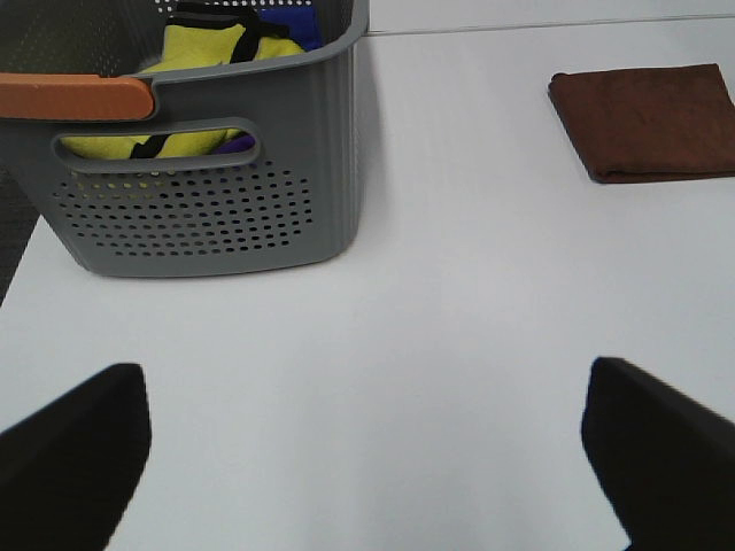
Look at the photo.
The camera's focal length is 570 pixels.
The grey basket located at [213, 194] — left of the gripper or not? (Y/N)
Y
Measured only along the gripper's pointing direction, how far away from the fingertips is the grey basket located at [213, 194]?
around 254 millimetres
